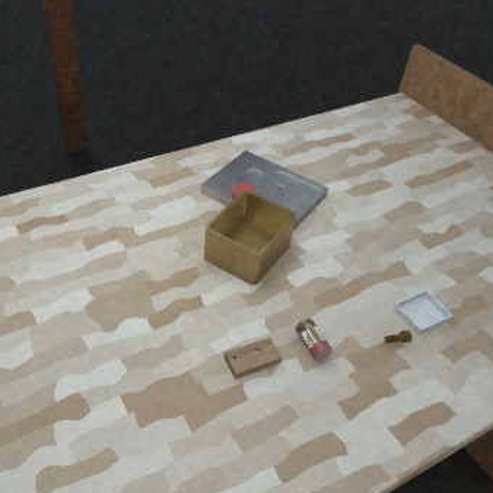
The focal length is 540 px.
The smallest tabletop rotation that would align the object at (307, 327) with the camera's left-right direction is 65°.
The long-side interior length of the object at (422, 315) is 68 mm.
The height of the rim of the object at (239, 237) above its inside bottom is 71 mm.
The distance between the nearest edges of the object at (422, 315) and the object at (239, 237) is 218 mm.
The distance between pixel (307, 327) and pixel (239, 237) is 254 mm.
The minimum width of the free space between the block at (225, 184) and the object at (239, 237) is 10 mm.
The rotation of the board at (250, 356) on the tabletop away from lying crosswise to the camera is 26°.
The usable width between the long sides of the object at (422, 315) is 59 mm.
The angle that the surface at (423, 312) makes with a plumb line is 90°.
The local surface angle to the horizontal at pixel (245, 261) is 90°.
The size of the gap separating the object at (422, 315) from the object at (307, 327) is 156 mm.
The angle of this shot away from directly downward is 46°.
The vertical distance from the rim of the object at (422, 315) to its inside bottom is 13 mm.
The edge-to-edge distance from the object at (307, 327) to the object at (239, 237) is 121 mm.
